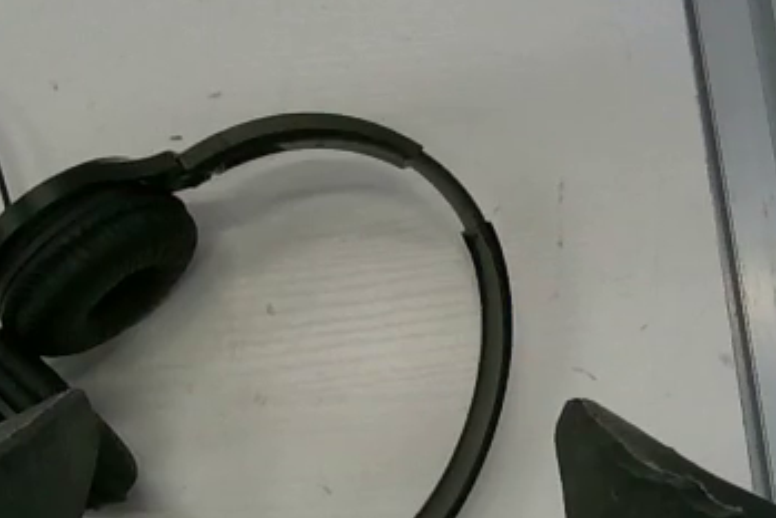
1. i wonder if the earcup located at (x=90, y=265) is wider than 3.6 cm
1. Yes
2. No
1. Yes
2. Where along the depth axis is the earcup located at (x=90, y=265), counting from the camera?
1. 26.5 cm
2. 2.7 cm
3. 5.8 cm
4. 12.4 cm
1. 26.5 cm
